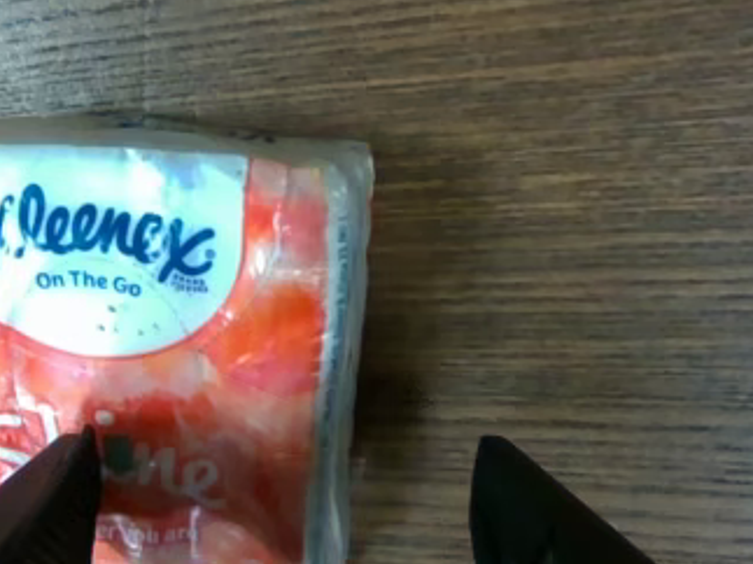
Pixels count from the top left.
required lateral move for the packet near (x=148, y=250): Left
